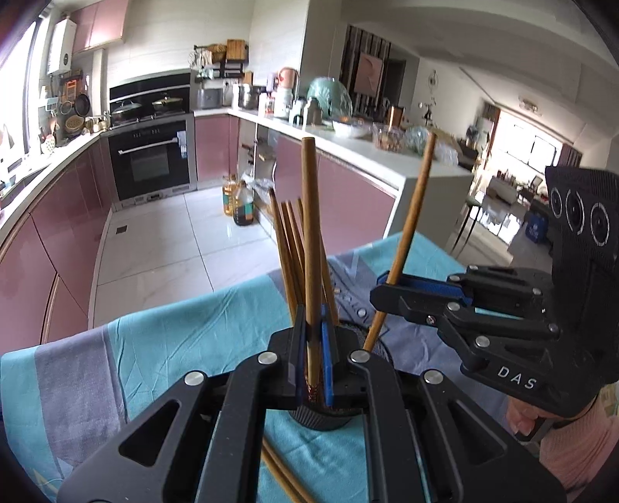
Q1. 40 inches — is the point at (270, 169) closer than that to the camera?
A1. no

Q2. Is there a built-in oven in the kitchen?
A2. Yes, there is.

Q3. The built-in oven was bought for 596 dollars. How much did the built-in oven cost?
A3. 596 dollars

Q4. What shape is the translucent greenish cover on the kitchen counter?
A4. It is rounded like a dome.

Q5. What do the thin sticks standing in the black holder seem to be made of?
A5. Wood

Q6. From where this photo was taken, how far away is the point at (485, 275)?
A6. Around 5.3 inches.

